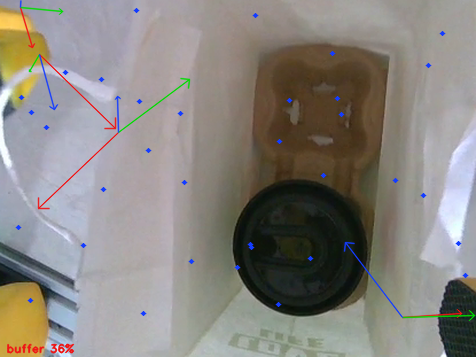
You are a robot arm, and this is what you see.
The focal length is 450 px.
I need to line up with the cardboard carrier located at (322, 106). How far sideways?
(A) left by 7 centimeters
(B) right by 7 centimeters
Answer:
B
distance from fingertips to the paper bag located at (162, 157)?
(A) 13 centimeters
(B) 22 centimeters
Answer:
A
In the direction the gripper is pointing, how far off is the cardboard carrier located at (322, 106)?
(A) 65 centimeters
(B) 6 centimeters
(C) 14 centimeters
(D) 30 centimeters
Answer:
D
